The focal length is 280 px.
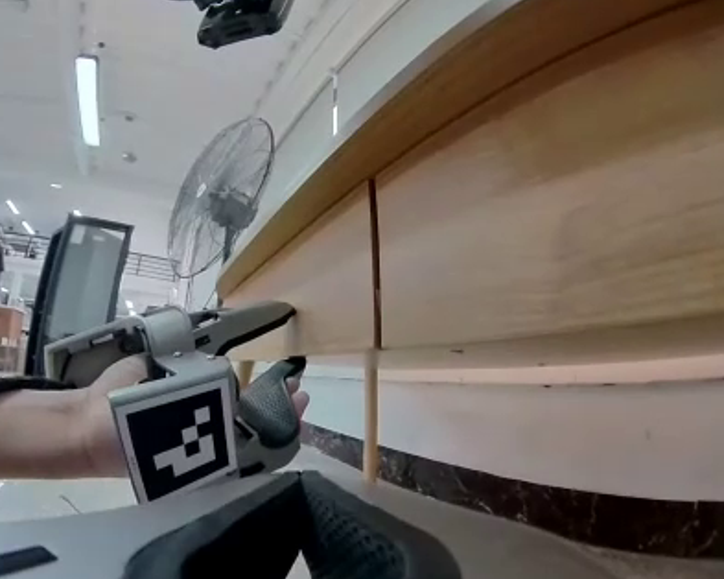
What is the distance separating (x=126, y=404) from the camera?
67 millimetres

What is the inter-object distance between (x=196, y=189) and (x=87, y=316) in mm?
856

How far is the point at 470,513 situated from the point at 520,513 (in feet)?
0.364

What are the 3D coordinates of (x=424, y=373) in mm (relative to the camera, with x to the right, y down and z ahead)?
(162, 206, 682)

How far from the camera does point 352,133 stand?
15.9cm

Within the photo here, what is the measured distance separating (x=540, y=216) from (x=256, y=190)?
3.981ft

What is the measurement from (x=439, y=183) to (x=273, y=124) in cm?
296.4

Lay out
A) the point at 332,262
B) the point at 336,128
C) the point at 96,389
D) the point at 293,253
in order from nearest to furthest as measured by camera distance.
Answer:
the point at 96,389 < the point at 332,262 < the point at 293,253 < the point at 336,128

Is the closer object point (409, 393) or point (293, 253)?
point (293, 253)

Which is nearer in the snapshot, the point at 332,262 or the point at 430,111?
the point at 430,111

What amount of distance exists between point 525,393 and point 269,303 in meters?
0.536

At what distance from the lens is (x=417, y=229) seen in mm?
154

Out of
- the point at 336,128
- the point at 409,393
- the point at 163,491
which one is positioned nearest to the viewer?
the point at 163,491

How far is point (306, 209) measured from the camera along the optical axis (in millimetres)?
231

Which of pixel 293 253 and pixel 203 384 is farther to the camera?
pixel 293 253

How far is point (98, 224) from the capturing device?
3.579 feet

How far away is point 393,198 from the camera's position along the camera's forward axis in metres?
0.174

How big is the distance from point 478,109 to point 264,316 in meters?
0.192

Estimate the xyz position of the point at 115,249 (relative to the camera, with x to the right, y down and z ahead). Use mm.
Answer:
(-1292, -265, 1130)

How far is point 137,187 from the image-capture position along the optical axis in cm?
305.5

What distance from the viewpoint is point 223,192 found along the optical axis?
1.092 m

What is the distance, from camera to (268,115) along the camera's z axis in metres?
2.436

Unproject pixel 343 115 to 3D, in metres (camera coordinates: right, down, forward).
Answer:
(-0.085, -1.166, 1.751)
